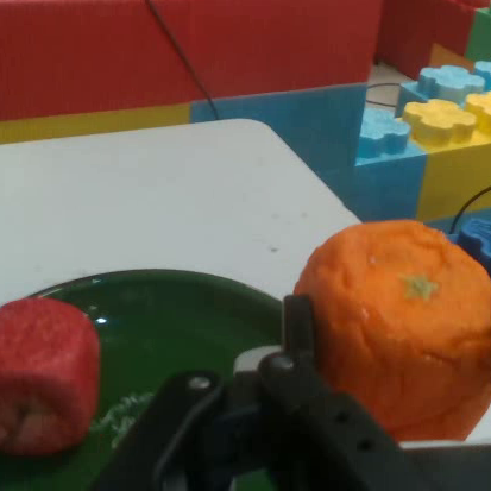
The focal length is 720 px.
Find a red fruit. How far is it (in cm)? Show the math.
Pixel: (26, 376)
Endpoints: (11, 454), (52, 298)
Span in the image = sqrt((52 - 11)^2 + (454 - 298)^2) = 161 px
Physical span: about 8.0 cm
Depth = focal length * physical span / span in the image = 720 * 8.0 / 161 = 35.8 cm
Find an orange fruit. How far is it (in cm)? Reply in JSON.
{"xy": [403, 322], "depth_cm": 16.3}
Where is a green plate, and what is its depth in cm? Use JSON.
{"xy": [176, 318], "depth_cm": 45.7}
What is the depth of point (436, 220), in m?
1.365
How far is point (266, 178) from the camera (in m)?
0.645
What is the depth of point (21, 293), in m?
0.482
